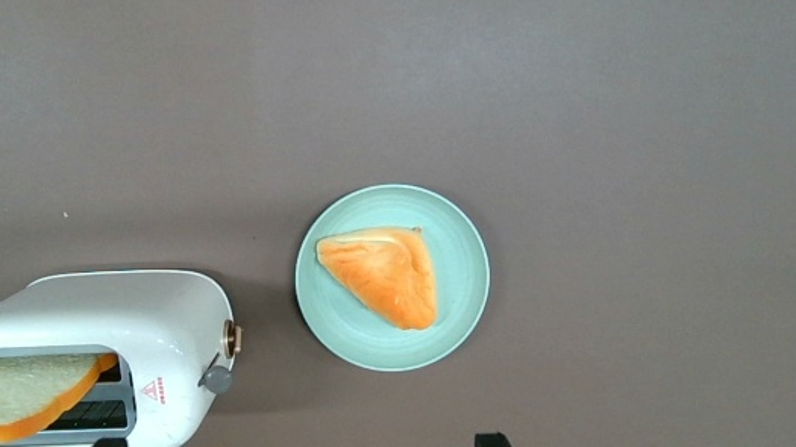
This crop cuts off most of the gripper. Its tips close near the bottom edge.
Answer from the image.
Does reaching the toaster button at 214,379 mean moving the hand left or right? left
How far ahead, along the approach direction, is the toaster button at 214,379 from the gripper fingers? roughly 13.0 inches
